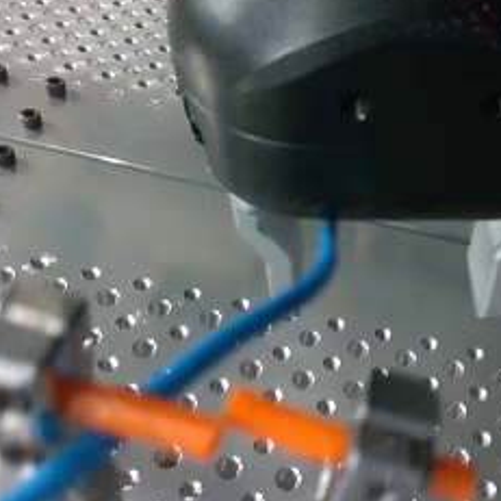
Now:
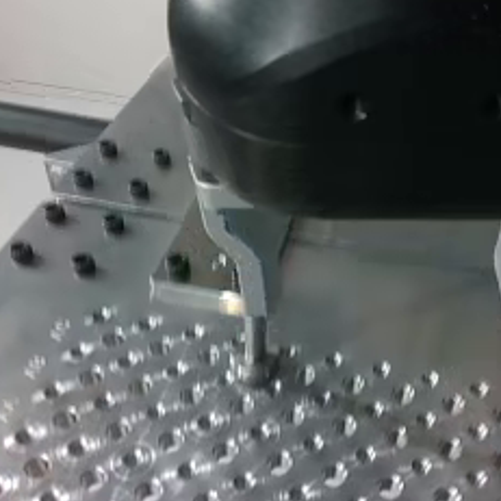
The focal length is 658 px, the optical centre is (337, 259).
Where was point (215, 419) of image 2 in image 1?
out of view
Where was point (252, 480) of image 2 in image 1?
out of view
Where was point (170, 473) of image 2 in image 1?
out of view
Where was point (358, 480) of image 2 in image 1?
out of view
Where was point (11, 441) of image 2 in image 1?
out of view
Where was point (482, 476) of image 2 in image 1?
out of view
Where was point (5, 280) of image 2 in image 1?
out of view
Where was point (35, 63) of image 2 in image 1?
out of view
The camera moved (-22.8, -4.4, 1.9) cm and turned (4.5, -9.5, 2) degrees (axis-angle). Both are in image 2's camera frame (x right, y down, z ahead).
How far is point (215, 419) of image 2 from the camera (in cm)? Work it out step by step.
In image 1: out of view, so can't triangulate
Depth ≈ 24.8 cm
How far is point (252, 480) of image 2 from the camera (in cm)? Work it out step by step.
In image 1: out of view, so can't triangulate
Depth ≈ 23.1 cm
